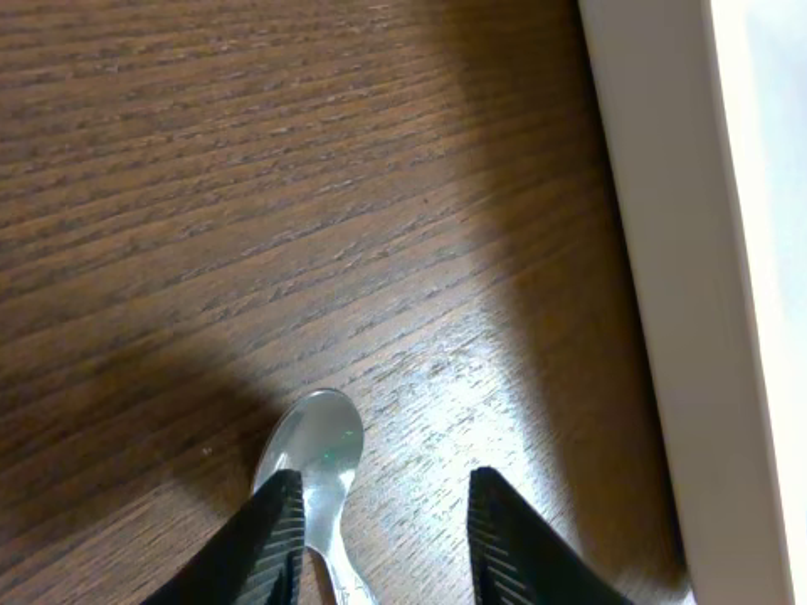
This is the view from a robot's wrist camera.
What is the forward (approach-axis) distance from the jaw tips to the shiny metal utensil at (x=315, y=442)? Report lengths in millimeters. 20 millimeters
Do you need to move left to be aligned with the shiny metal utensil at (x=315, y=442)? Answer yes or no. yes
